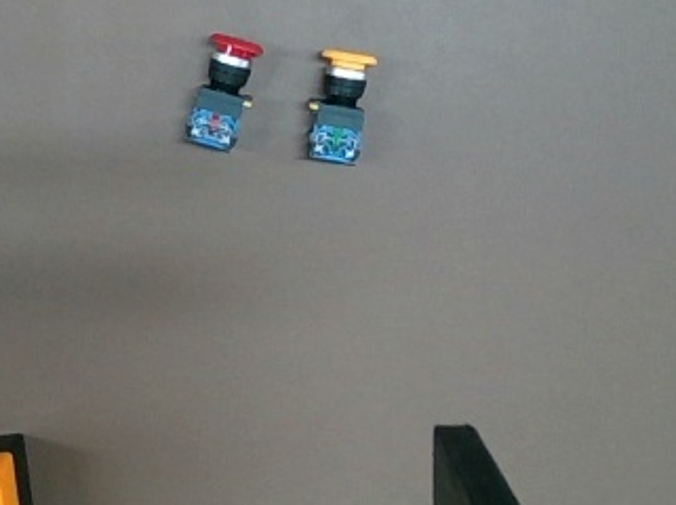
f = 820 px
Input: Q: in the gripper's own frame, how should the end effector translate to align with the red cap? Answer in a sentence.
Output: Go 0.2 inches right and 3.2 inches up.
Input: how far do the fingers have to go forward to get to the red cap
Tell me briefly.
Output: Approximately 15.9 inches.
